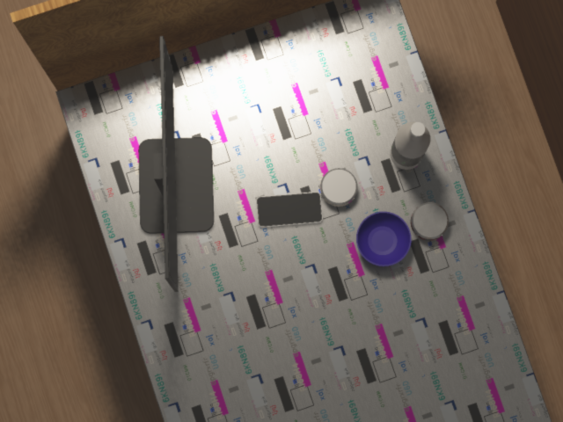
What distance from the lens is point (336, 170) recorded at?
3.63 metres

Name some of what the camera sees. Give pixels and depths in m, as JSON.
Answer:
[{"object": "phone", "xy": [288, 209], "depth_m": 3.645}, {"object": "bottle", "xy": [410, 145], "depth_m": 3.450}]

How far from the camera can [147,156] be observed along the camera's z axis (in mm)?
3659

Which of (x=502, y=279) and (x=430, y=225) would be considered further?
(x=502, y=279)

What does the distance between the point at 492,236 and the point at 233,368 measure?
101.3 cm

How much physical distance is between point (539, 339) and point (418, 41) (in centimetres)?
87.6

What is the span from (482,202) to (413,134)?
38.69 inches

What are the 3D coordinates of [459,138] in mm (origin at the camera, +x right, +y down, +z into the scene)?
(485, -198, 4335)

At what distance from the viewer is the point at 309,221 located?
11.946ft

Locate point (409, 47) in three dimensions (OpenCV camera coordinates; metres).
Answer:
(0.298, -0.382, 3.706)

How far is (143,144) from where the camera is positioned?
12.016 feet

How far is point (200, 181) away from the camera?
143.75 inches

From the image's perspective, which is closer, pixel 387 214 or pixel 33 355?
pixel 387 214

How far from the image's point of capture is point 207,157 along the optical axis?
3659 mm

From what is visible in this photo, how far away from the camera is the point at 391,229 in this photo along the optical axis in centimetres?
364.2

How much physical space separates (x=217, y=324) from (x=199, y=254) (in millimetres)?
166

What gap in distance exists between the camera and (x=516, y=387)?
11.810 feet
